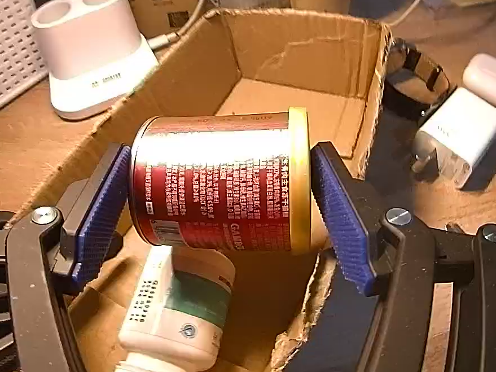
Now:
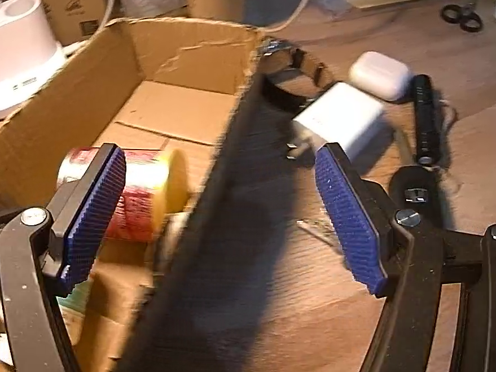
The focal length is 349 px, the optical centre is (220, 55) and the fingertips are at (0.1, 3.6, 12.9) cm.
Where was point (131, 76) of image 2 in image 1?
[230, 74]
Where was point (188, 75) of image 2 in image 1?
[296, 73]
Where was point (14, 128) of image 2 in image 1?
[103, 137]
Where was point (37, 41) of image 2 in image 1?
[119, 33]
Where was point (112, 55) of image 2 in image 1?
[211, 50]
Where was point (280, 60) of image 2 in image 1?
[395, 60]
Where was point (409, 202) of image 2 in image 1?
out of view
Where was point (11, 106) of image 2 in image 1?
[90, 105]
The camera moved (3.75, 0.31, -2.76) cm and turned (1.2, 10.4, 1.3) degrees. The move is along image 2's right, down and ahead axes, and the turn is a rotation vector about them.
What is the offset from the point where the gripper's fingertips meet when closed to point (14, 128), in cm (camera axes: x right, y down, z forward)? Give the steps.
Same point in image 1: (103, 137)
Lens distortion: too large to triangulate
Depth ≈ 18.5 cm
Right of the camera ≈ -12.7 cm
Down from the camera ≈ 4.5 cm
From the fingertips = (right, down, depth) - fingertips = (-12.7, 4.5, 18.5) - (0.1, 3.6, 12.9) = (-12.8, 0.9, 5.6) cm
Between the fingers? no
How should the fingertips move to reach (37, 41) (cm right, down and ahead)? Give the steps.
Same point in image 1: (119, 33)
Lens distortion: too large to triangulate
Depth ≈ 31.1 cm
Right of the camera ≈ -18.1 cm
Down from the camera ≈ -1.4 cm
From the fingertips = (right, down, depth) - fingertips = (-18.1, -1.4, 31.1) - (0.1, 3.6, 12.9) = (-18.2, -5.0, 18.2) cm
Between the fingers? no
